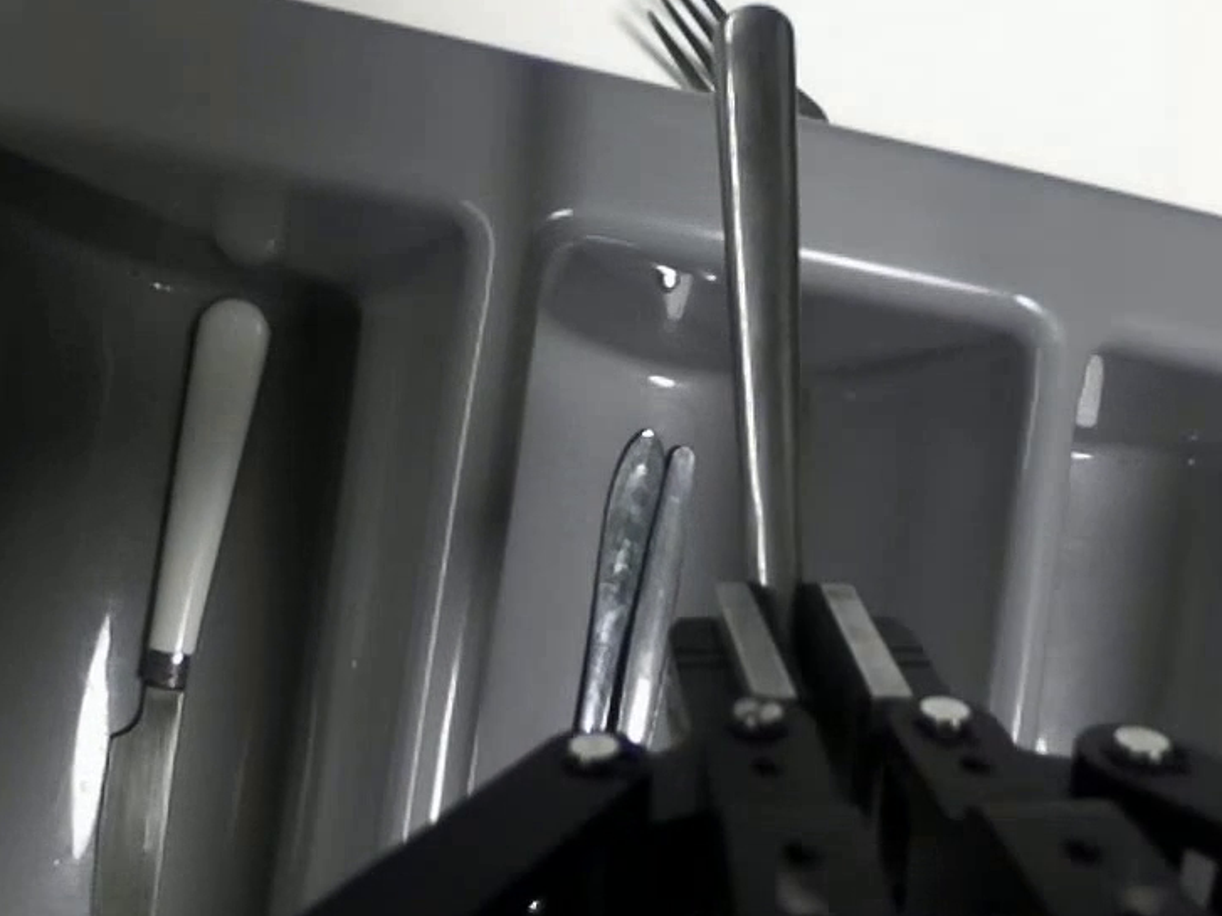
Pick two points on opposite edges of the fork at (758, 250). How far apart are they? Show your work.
True size: about 8.8 cm
Edges: (753, 5), (765, 592)
Size in pixels = sqrt((765 - 753)^2 + (592 - 5)^2) = 587 px
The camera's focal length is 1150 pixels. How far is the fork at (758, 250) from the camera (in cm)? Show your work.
Distance from the camera = focal length * true size / size in pixels = 1150 * 8.8 / 587 = 17.2 cm
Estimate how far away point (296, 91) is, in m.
0.22
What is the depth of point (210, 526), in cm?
30.4
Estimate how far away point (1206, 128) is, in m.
0.37
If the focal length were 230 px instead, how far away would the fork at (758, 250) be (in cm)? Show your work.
Distance from the camera = focal length * true size / size in pixels = 230 * 8.8 / 587 = 3.4 cm
